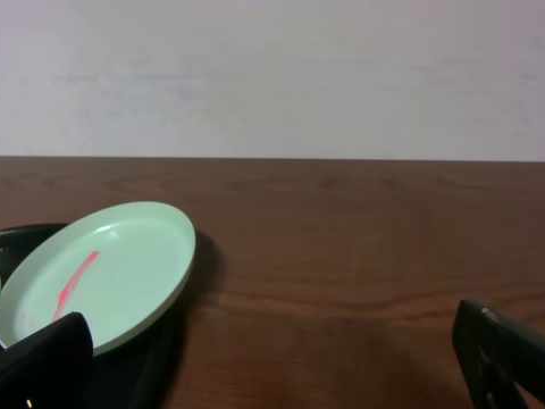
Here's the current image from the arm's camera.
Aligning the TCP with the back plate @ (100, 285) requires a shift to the left.
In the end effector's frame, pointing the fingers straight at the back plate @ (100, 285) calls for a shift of 0.15 meters left and 0.14 meters down.
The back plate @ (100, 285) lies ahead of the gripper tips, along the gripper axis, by 0.21 meters.
